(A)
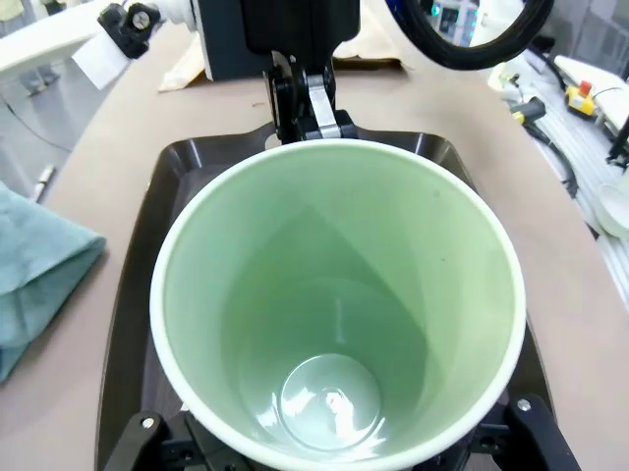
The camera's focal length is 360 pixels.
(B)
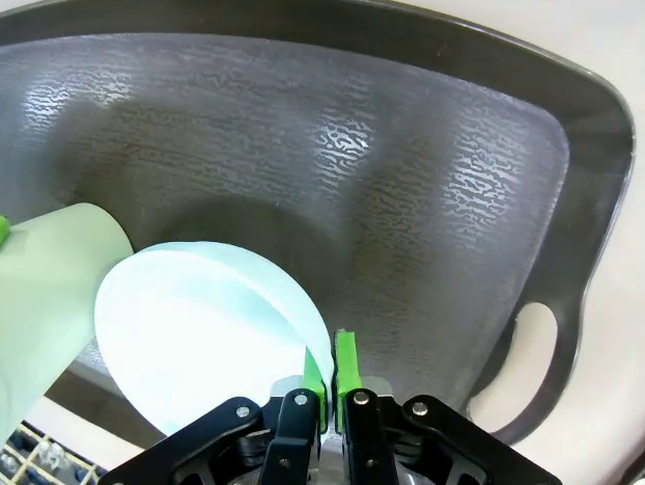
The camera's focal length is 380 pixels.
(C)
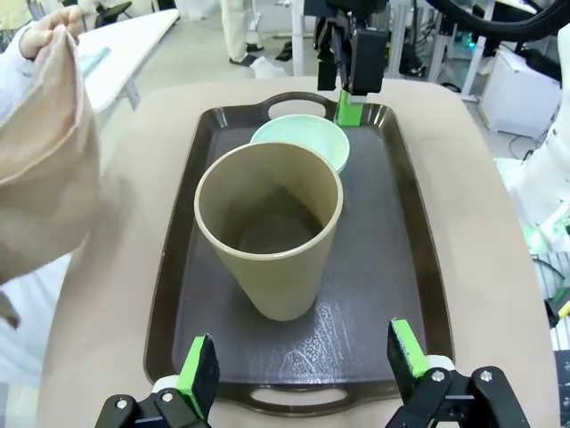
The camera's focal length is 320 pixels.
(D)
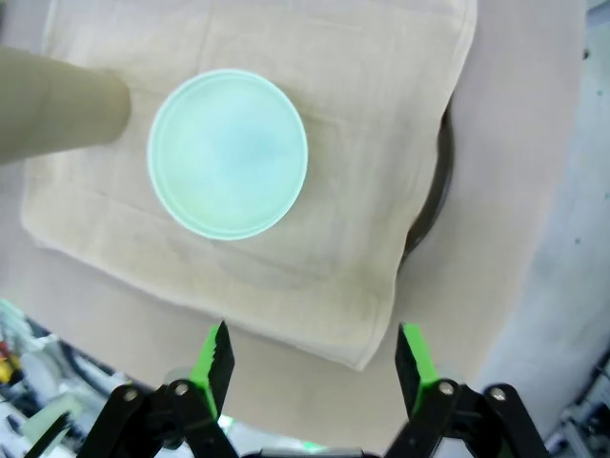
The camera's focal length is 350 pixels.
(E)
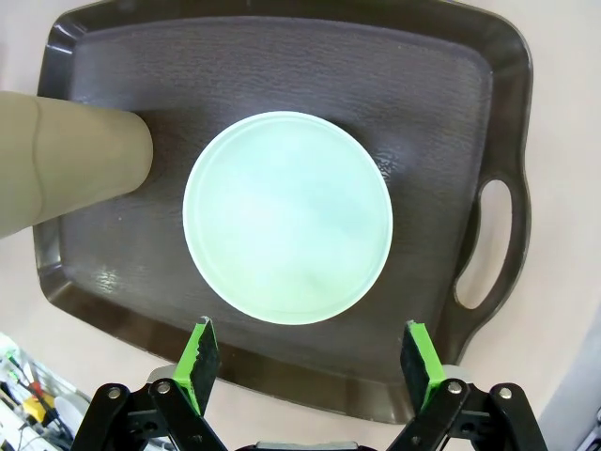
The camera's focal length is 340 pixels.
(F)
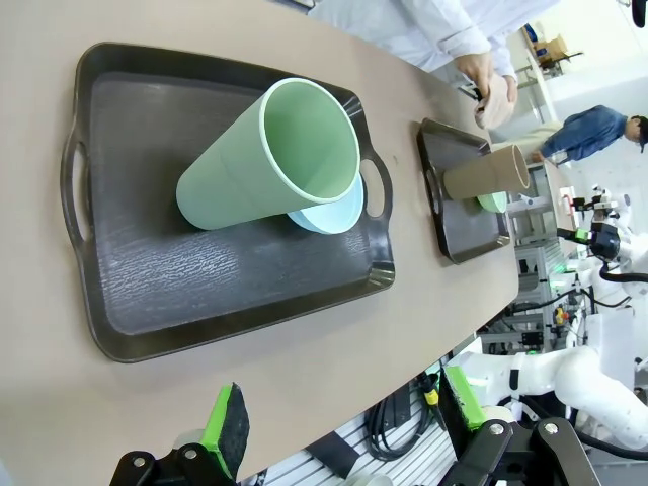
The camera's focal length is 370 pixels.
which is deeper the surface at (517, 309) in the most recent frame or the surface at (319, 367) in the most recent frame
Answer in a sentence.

Between the surface at (319, 367) in the most recent frame and the surface at (517, 309) in the most recent frame, the one that lies farther from the camera is the surface at (517, 309) in the most recent frame.

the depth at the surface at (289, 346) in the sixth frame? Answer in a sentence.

Measured from the camera, the surface at (289, 346) in the sixth frame is 39.7cm away.

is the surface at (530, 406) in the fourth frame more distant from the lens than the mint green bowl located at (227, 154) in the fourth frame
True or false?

true

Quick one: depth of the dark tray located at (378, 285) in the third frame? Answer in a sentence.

The picture puts the dark tray located at (378, 285) in the third frame at a depth of 32.4cm.

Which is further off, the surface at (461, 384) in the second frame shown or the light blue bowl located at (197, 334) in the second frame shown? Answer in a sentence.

Comparing the surface at (461, 384) in the second frame shown with the light blue bowl located at (197, 334) in the second frame shown, the object at greater depth is the surface at (461, 384) in the second frame shown.

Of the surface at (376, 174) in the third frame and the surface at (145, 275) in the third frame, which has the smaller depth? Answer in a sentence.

Measured from the camera, the closer of the surface at (376, 174) in the third frame and the surface at (145, 275) in the third frame is the surface at (145, 275) in the third frame.

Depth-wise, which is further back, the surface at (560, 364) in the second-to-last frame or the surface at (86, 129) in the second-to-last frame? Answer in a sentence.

When the surface at (560, 364) in the second-to-last frame and the surface at (86, 129) in the second-to-last frame are compared by camera distance, the farther is the surface at (560, 364) in the second-to-last frame.

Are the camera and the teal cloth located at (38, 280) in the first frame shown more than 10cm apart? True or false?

true

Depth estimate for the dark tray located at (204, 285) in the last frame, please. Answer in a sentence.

The estimated depth of the dark tray located at (204, 285) in the last frame from the camera is 33.3cm.

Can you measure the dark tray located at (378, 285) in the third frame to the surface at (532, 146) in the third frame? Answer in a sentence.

Measured point to point, the dark tray located at (378, 285) in the third frame and the surface at (532, 146) in the third frame are 212.2cm apart.

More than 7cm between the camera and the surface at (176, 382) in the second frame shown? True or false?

true

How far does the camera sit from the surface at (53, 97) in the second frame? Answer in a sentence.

Along the camera's viewing axis, the surface at (53, 97) in the second frame is 16.1cm out.

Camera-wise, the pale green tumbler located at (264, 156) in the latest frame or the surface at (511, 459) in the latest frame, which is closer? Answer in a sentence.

The nearer to the camera, of the pale green tumbler located at (264, 156) in the latest frame and the surface at (511, 459) in the latest frame, is the surface at (511, 459) in the latest frame.

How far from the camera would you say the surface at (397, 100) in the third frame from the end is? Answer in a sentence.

The distance from the camera to the surface at (397, 100) in the third frame from the end comes out to 24.6cm.

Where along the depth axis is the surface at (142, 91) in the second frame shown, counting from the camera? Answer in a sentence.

The camera is separated from the surface at (142, 91) in the second frame shown by 15.5cm.

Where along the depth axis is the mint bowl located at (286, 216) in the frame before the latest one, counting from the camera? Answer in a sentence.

From the lens, the mint bowl located at (286, 216) in the frame before the latest one is about 21.6cm away.

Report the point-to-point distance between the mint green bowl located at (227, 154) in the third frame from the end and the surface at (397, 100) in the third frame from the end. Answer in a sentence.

From the mint green bowl located at (227, 154) in the third frame from the end to the surface at (397, 100) in the third frame from the end it is 13.9cm.

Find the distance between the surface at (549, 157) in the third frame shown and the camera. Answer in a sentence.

The distance between the lens and the surface at (549, 157) in the third frame shown is 42.8cm.

